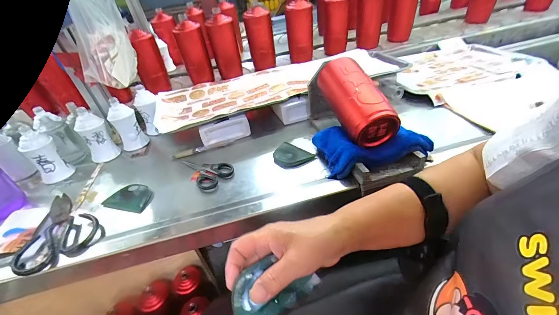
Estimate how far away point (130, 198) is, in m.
0.46
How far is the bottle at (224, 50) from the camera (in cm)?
79.9
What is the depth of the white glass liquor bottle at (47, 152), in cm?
53.0
